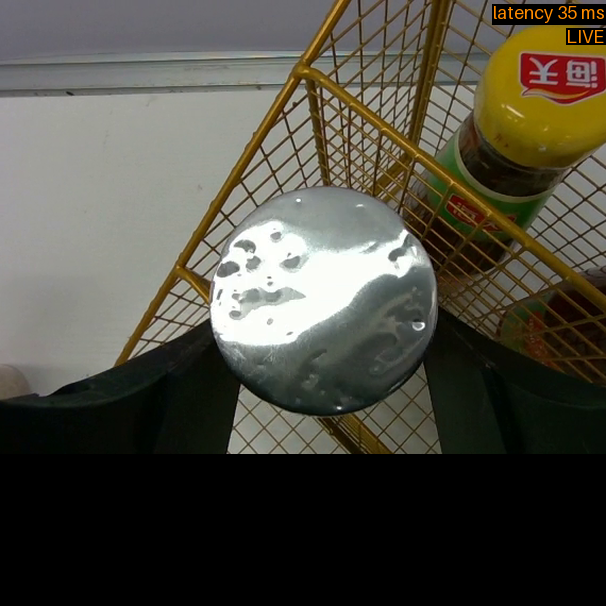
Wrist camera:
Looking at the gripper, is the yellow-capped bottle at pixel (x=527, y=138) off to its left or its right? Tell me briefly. From what I can see, right.
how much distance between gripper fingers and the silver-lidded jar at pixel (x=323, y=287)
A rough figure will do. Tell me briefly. Distance is 5 centimeters.
